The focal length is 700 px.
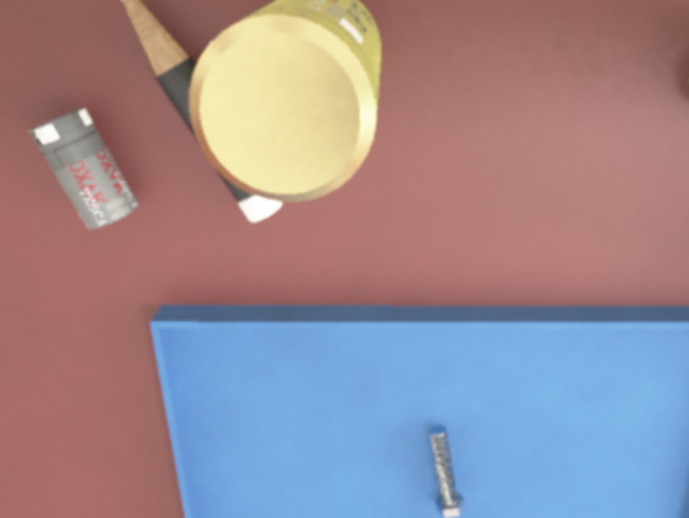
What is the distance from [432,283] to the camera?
1.202 feet

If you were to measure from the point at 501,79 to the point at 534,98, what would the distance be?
18 millimetres

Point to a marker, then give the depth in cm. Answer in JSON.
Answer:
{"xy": [178, 83], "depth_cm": 31.4}

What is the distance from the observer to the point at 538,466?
0.409 meters

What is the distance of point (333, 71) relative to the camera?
194mm

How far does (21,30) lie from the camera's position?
32.8 cm

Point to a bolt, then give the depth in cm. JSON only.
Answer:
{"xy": [445, 474], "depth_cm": 40.0}

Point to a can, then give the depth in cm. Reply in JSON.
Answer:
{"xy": [290, 96], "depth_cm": 19.7}

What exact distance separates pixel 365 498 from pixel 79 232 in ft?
0.744

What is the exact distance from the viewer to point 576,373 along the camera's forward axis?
381 millimetres

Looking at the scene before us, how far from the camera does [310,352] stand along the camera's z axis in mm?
385

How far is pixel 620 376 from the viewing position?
380mm

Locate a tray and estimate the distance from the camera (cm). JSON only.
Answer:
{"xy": [520, 412], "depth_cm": 39.4}

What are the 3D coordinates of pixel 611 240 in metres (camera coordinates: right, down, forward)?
(0.138, -0.010, 0.350)

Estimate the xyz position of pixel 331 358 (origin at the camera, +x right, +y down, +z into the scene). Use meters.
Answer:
(-0.006, 0.055, 0.386)

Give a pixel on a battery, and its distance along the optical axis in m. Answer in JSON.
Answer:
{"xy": [84, 169], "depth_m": 0.326}

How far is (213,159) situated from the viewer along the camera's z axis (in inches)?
8.19
